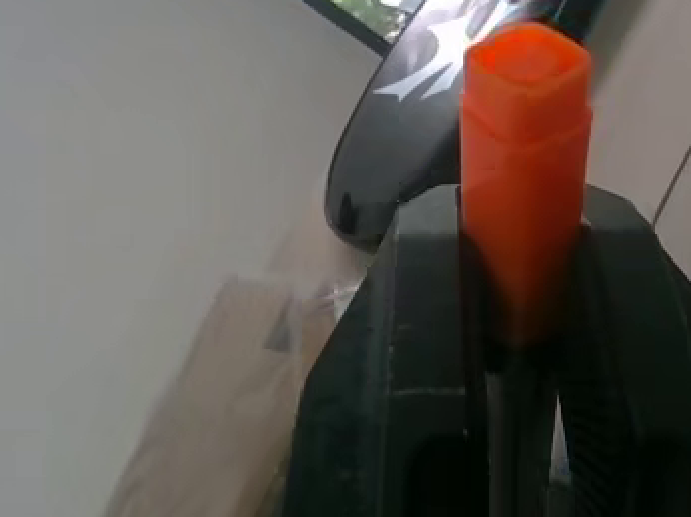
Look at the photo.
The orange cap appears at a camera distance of 3in.
